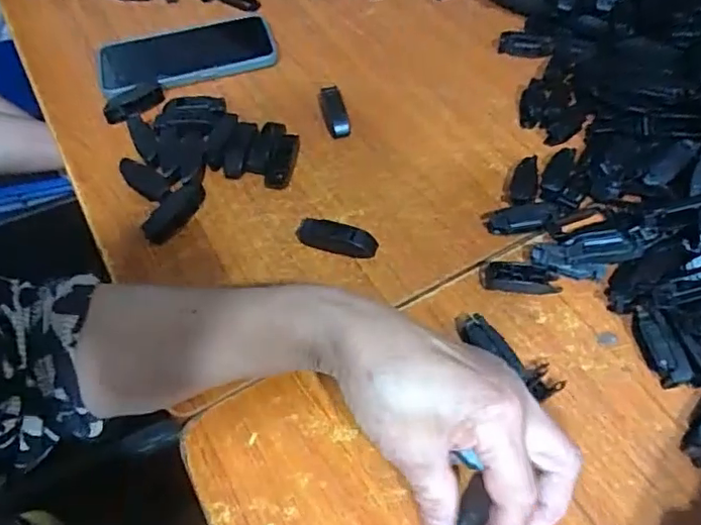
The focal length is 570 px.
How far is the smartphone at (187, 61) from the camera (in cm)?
53.8
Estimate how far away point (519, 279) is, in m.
0.378
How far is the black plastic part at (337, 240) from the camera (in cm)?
40.7
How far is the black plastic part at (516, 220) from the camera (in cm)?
41.3
